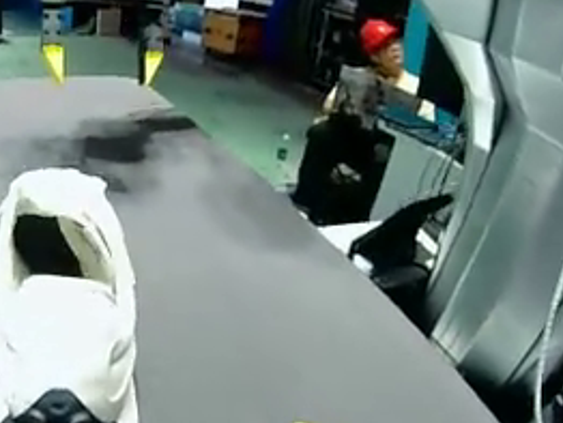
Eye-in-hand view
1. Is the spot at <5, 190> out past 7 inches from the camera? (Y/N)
Y
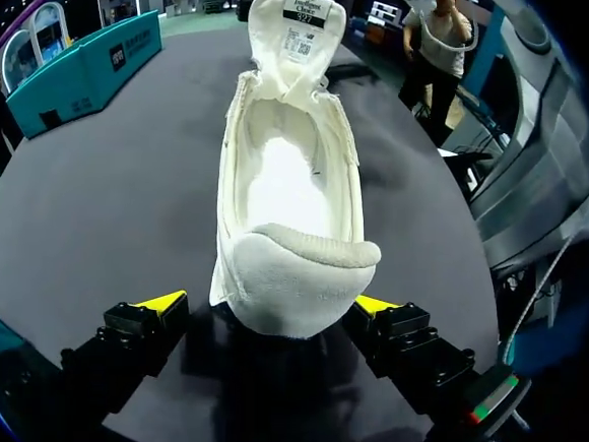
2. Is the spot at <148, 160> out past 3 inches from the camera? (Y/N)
Y
